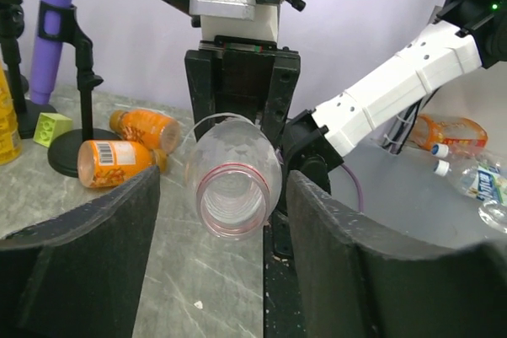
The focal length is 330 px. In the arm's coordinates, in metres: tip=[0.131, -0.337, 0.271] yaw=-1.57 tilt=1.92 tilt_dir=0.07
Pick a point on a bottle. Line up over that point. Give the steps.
Bottle: at (156, 131)
Where the gripper would land: (223, 176)
Gap right in the image ≈ -0.096 m
Gap up in the image ≈ 0.342 m
Image right, in the arm's axes = (cos(yaw), sin(yaw)) = (cos(-1.57), sin(-1.57)) = (0.001, -1.000)
Image up, in the arm's axes = (-sin(yaw), cos(yaw)) = (1.000, 0.001)
Move = gap right × image right + gap up × image up = -0.096 × (0.001, -1.000) + 0.342 × (1.000, 0.001) = (0.342, 0.096) m
New position = tip + move = (0.131, -0.337) + (0.342, 0.096) = (0.473, -0.241) m
Distance to move = √(0.342² + 0.096²) = 0.355 m
Lined up already (within 0.02 m)? 0.355 ≥ 0.02, so no
